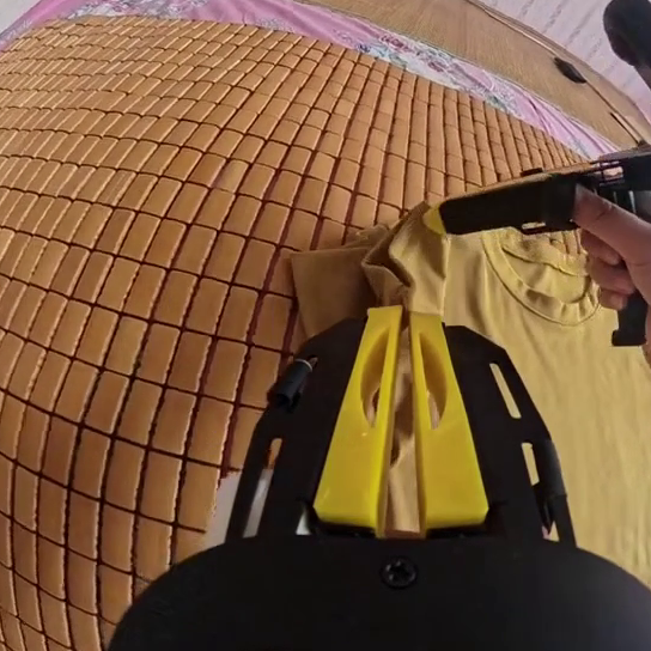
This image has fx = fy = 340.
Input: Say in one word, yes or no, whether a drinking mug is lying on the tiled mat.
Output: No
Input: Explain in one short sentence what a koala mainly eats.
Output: A koala mainly eats eucalyptus leaves.
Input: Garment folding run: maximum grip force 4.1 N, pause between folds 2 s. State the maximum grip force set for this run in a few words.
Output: 4.1 N
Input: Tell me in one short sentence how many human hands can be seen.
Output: One human hand can be seen.
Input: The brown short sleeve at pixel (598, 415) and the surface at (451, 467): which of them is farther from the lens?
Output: The brown short sleeve at pixel (598, 415)
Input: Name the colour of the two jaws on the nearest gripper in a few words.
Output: Bright yellow
